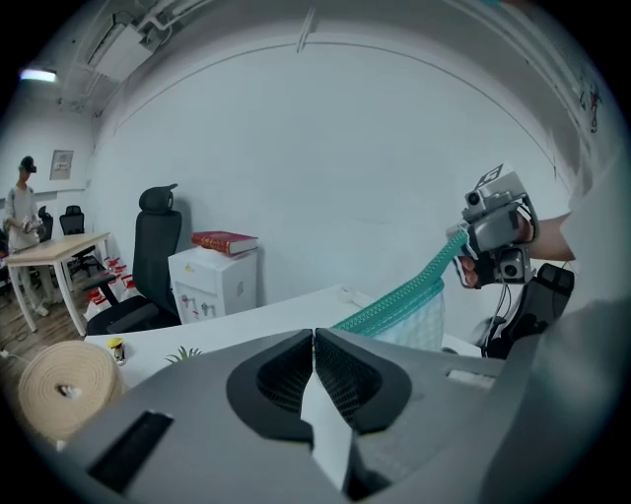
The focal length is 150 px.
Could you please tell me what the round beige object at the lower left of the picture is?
It looks like a large roll of beige rope or strap, wound into a coil.

The point at column 335, row 166 is how far from the camera in cm? Leave out the unit.
61.6

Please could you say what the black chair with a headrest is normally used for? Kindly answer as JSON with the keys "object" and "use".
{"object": "office chair", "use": "sitting, usually while working at a desk"}

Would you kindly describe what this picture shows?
A wide-angle view of an office-like room shows gripper jaws in the foreground, a white table, a hand-held device by a green mesh item on the right, black office chairs, and a person standing near a table on the left.

